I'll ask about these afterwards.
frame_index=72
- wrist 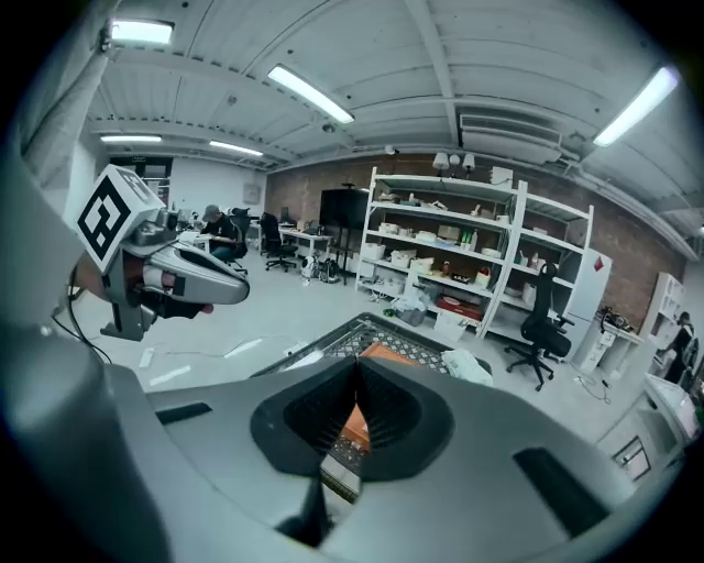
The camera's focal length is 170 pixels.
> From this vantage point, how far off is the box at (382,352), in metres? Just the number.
0.47
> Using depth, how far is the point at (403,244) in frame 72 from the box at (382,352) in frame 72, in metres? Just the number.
2.48
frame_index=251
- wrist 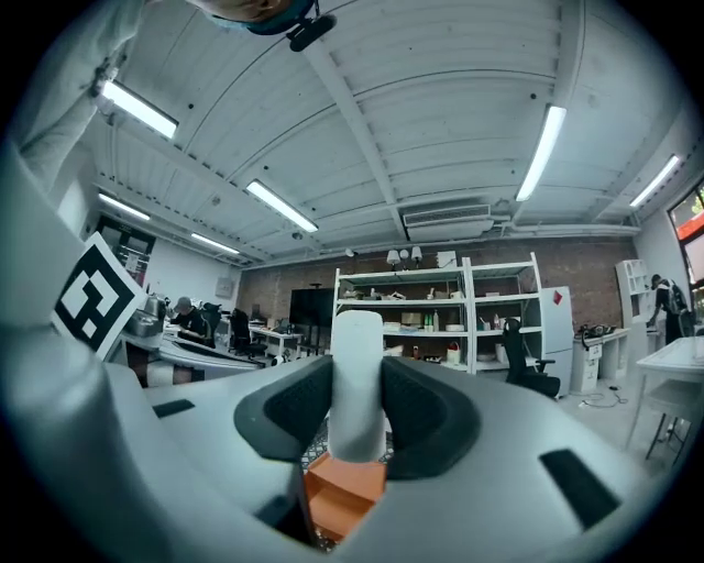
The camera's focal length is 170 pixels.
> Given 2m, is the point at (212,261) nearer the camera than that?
No
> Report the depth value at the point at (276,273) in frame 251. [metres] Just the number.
4.40
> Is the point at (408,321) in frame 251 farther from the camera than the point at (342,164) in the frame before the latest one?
No
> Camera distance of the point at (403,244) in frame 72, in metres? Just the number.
2.73
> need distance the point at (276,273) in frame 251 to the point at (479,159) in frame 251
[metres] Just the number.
4.91
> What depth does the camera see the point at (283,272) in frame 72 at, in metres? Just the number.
3.06
